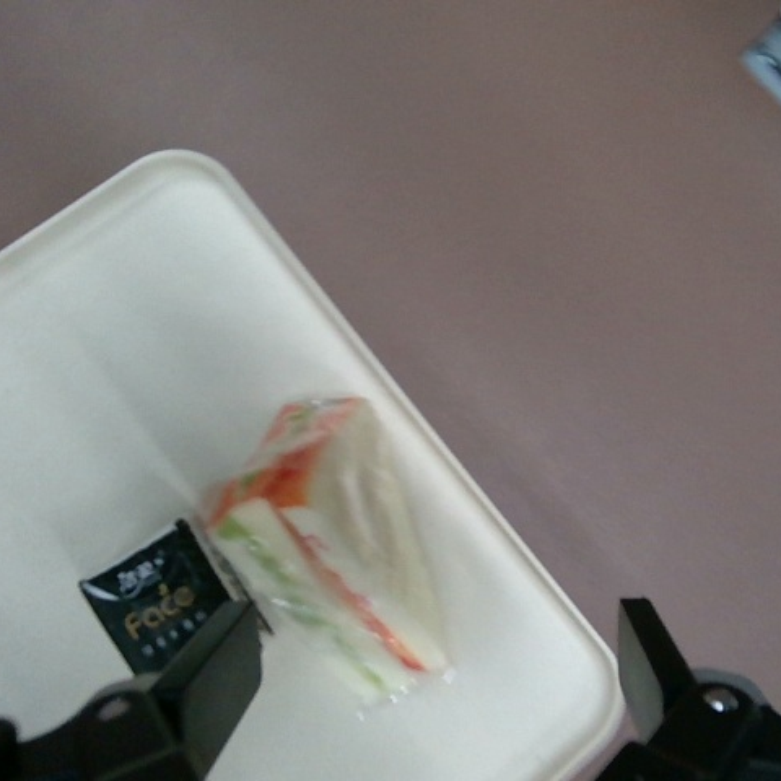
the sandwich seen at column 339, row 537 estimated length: 14.6 centimeters.
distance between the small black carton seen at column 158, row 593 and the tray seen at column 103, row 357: 12.3 centimeters.
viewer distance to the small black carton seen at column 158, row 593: 27.9 centimeters.
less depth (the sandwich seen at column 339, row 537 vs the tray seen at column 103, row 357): The sandwich.
